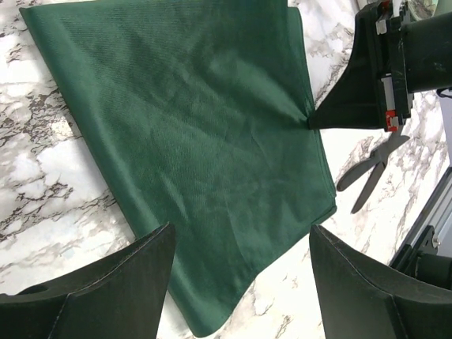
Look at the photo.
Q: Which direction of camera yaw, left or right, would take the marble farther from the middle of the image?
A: right
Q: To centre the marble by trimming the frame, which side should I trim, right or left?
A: right
